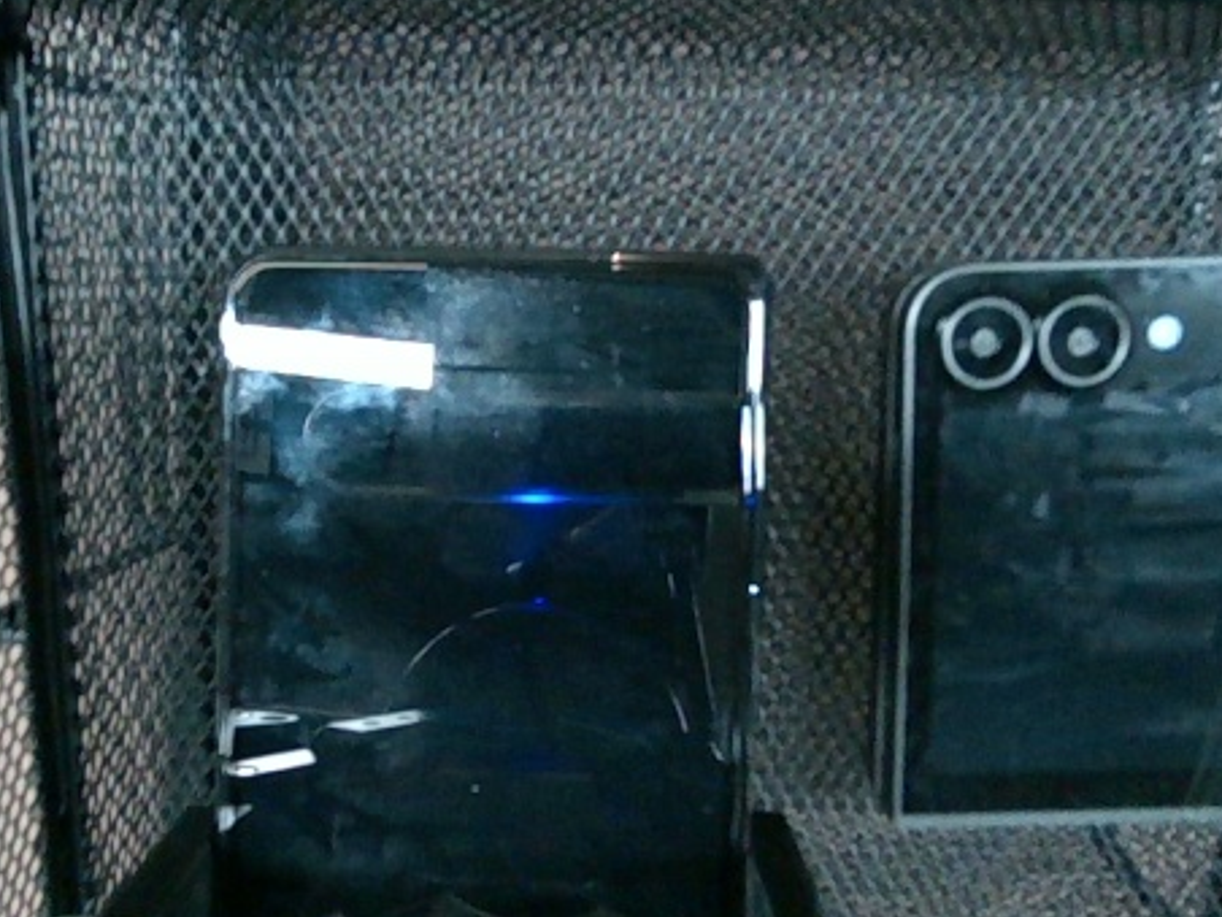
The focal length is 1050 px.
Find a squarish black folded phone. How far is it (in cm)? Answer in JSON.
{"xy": [1158, 539], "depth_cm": 14.9}
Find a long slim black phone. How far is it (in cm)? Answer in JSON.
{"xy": [490, 604], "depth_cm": 14.3}
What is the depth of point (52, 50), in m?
0.151
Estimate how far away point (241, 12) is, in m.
0.142
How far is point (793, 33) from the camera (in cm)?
14.4
